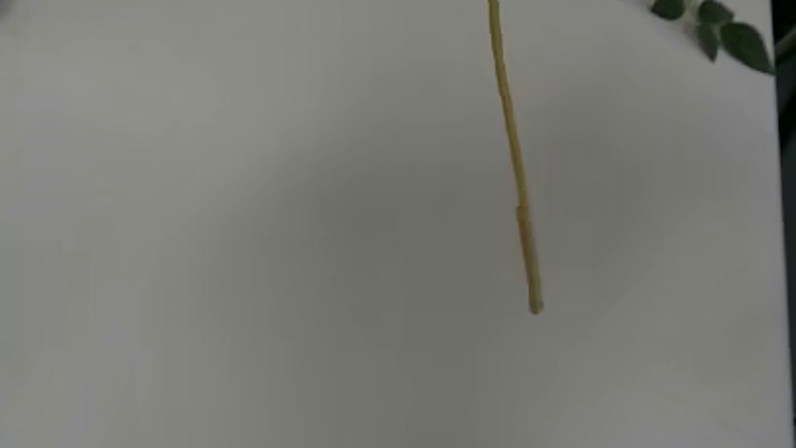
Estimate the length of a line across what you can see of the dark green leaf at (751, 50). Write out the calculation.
Actual size ≈ 7.0 cm
Edges: (726, 25), (773, 72)
Apparent size = √((773 - 726)² + (72 - 25)²) = 66 px
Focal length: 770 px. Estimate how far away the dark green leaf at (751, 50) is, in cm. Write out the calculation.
Distance = focal length · actual size / apparent size = 770 · 7.0 / 66 = 81.7 cm
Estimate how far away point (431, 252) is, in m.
0.487
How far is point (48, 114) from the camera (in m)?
0.439
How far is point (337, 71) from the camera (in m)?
0.552
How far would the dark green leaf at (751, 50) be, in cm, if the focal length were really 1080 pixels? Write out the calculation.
Distance = focal length · actual size / apparent size = 1080 · 7.0 / 66 = 114.5 cm
